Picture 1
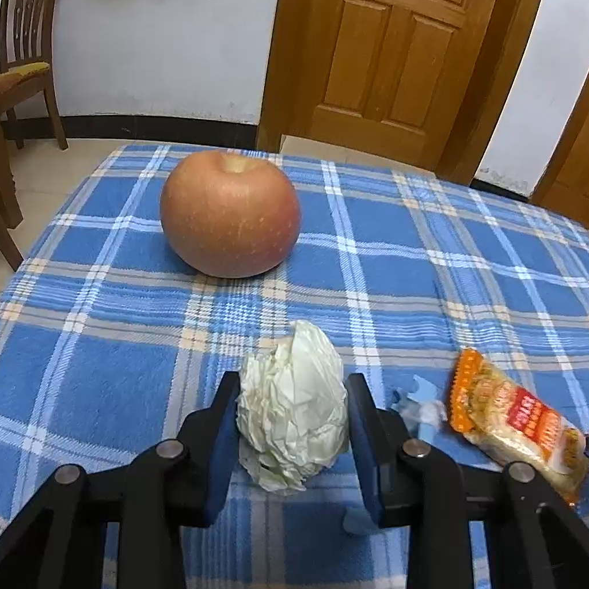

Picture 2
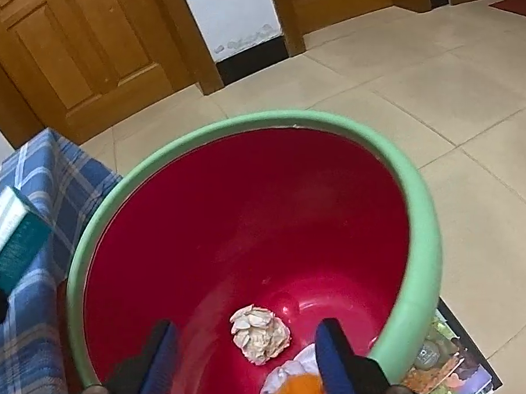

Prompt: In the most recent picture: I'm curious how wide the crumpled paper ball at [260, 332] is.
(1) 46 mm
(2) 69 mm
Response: (2)

